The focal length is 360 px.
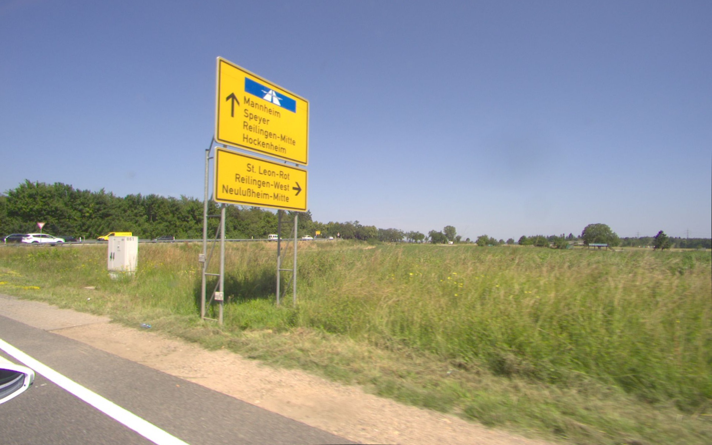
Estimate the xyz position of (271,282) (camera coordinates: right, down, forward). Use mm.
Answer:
(-2150, 1291, 9232)

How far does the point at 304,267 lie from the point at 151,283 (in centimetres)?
418

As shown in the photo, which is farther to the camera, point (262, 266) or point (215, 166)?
point (262, 266)

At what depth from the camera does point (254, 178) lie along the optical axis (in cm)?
670

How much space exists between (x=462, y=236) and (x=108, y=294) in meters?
8.85

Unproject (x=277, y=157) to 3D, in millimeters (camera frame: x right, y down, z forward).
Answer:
(-1564, -1379, 7260)

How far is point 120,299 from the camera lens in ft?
27.9

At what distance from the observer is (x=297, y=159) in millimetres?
7667

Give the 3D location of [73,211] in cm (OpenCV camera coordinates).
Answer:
(-5091, -303, 6546)

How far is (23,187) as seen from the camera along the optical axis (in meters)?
61.8

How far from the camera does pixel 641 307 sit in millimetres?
5068

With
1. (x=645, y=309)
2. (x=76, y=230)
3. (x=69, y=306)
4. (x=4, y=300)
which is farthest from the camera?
(x=76, y=230)

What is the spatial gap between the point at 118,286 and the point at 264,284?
4286mm

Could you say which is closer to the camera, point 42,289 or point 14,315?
point 14,315

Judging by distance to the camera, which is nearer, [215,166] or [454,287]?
[215,166]

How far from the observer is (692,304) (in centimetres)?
484

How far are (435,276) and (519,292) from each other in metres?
1.66

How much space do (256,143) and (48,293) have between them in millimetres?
6666

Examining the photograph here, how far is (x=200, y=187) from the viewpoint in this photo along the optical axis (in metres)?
6.08

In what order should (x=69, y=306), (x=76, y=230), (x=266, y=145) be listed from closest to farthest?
(x=266, y=145), (x=69, y=306), (x=76, y=230)

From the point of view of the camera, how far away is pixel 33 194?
61250 millimetres

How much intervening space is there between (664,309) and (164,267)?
1268 centimetres

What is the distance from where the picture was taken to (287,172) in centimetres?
742
